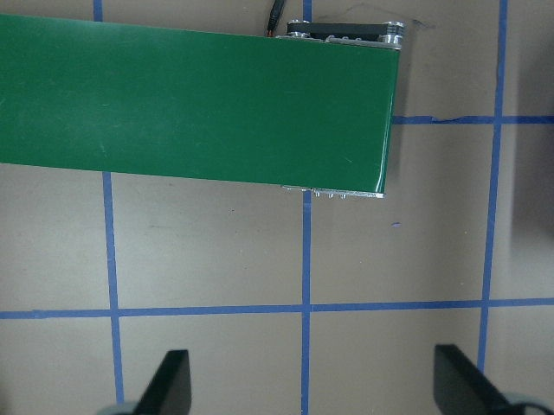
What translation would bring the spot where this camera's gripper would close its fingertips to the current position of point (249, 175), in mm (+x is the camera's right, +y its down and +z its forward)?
(-45, -92, 264)

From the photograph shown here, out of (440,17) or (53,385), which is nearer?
(440,17)

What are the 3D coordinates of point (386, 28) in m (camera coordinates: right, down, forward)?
(0.108, -0.182, 0.414)

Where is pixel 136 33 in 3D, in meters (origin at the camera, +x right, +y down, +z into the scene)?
(-0.148, -0.174, 0.404)

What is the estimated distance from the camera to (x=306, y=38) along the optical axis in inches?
16.57

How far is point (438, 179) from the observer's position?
0.507 m

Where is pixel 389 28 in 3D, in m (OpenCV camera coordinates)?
(0.111, -0.182, 0.413)

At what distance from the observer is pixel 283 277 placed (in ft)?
1.688

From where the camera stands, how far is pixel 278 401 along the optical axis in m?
0.538

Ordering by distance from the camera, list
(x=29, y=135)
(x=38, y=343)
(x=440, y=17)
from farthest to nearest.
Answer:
(x=38, y=343) → (x=440, y=17) → (x=29, y=135)

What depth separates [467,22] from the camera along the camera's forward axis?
482mm

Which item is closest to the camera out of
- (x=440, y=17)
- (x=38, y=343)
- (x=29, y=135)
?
(x=29, y=135)

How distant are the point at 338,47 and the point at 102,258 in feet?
1.228

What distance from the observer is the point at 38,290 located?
19.76 inches

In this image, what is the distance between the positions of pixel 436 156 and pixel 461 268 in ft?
0.500

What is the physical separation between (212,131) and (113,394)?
37.6cm

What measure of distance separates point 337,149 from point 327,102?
5.0cm

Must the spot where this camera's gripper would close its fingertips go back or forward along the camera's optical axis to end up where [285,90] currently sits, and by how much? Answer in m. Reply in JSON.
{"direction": "forward", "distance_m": 0.256}

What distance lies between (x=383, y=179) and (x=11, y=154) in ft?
1.282

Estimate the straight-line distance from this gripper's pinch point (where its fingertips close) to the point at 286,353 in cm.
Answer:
39.4

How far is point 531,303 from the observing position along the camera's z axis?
1.758 ft

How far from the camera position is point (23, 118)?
1.345 feet

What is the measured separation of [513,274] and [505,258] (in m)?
0.025

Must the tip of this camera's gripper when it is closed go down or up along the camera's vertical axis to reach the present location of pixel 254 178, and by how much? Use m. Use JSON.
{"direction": "up", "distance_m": 0.088}

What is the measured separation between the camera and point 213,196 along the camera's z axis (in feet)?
1.628

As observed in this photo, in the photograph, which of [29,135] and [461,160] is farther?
[461,160]
